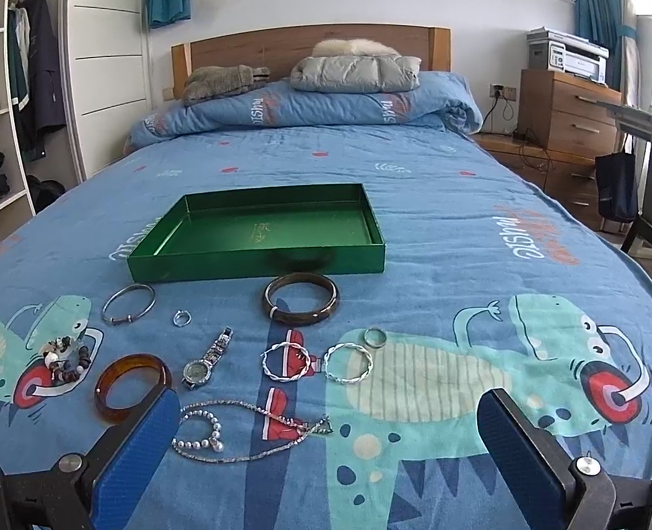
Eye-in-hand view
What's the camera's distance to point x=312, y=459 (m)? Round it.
0.21 m

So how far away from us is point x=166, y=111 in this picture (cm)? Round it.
141 cm

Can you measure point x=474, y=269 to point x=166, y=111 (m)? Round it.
1.55 m

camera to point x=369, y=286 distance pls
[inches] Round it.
14 in

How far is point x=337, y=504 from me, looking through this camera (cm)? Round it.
18 cm

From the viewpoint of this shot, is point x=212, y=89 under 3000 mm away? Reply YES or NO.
YES

